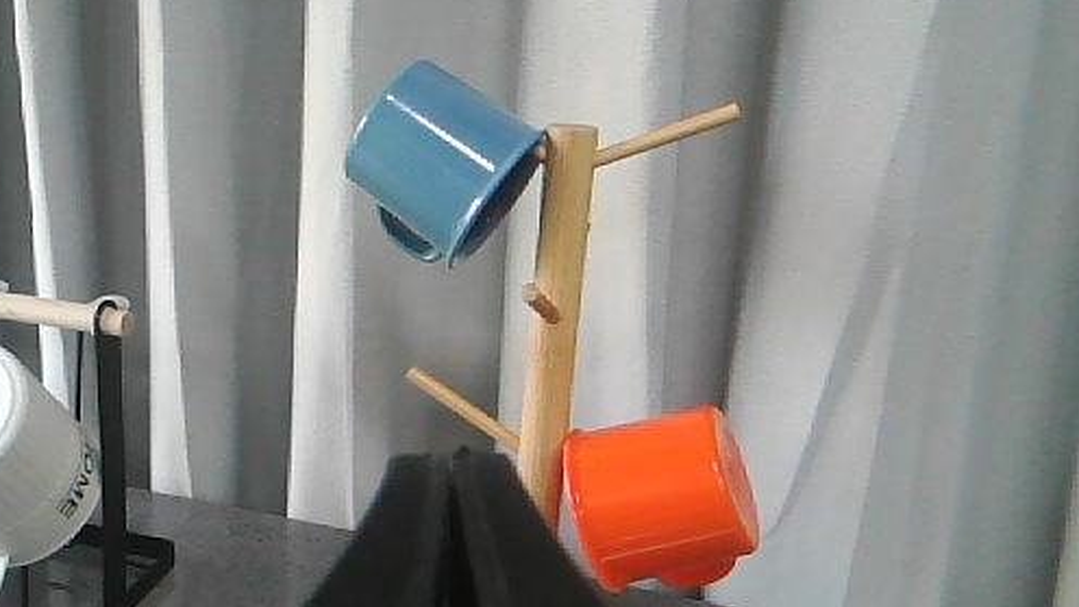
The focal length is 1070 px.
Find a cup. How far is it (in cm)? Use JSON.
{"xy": [444, 162], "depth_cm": 45.9}
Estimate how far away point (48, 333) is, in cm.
69.3
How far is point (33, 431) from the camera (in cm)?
49.6
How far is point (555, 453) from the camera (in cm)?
50.0
